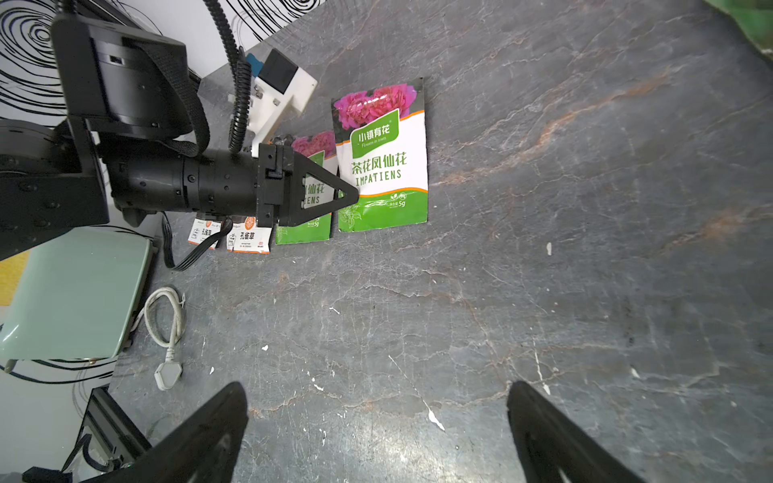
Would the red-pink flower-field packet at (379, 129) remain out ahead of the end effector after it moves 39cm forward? no
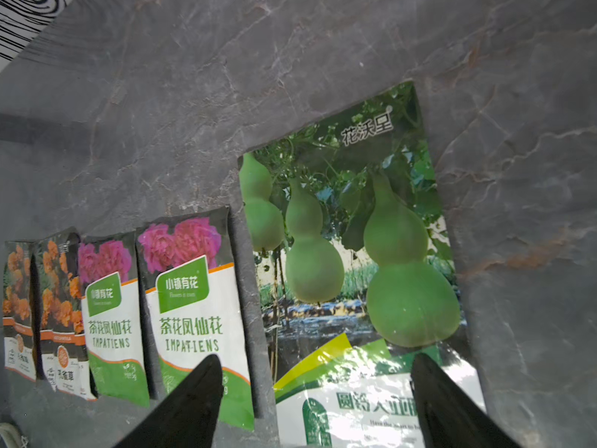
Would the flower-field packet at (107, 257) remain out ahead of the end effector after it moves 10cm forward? yes
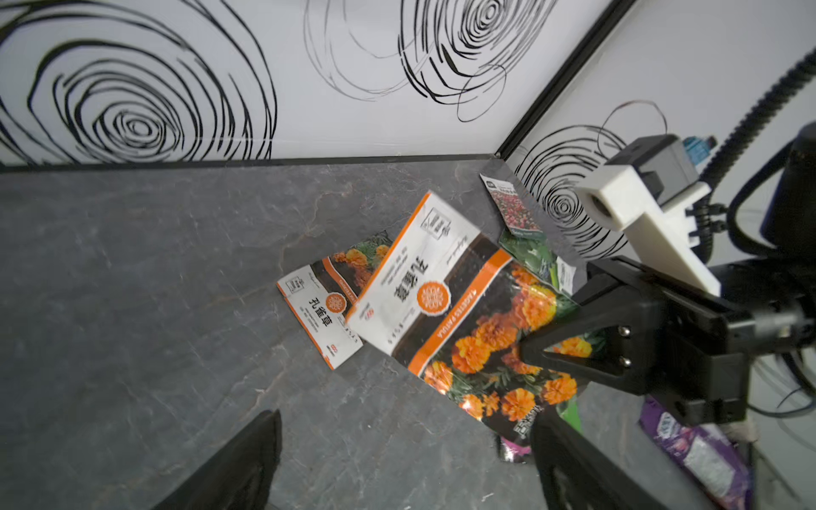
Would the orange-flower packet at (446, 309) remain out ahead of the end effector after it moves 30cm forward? no
